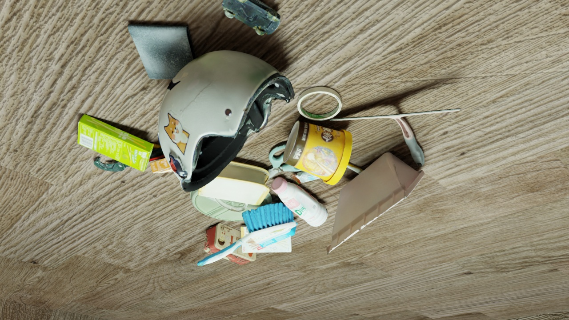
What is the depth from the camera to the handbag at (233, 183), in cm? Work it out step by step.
Edges: (197, 190), (262, 202)
True span across the line of sight ≈ 16.4 cm
Span in the image = sqrt((262 - 197)^2 + (202 - 190)^2) = 66 px
Focal length ≈ 410 px
Distance = focal length * true span / span in the image = 410 * 16.4 / 66 = 101.9 cm
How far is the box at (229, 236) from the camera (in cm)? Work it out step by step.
Edges: (206, 236), (255, 254)
True span across the line of sight ≈ 17.1 cm
Span in the image = sqrt((255 - 206)^2 + (254 - 236)^2) = 52 px
Distance = focal length * true span / span in the image = 410 * 17.1 / 52 = 134.8 cm
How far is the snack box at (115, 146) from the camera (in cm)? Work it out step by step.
Edges: (77, 127), (149, 159)
True span across the line of sight ≈ 17.2 cm
Span in the image = sqrt((149 - 77)^2 + (159 - 127)^2) = 79 px
Distance = focal length * true span / span in the image = 410 * 17.2 / 79 = 89.3 cm
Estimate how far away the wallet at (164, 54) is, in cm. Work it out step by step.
Edges: (128, 25), (193, 59)
True span across the line of sight ≈ 12.6 cm
Span in the image = sqrt((193 - 128)^2 + (59 - 25)^2) = 73 px
Distance = focal length * true span / span in the image = 410 * 12.6 / 73 = 70.8 cm
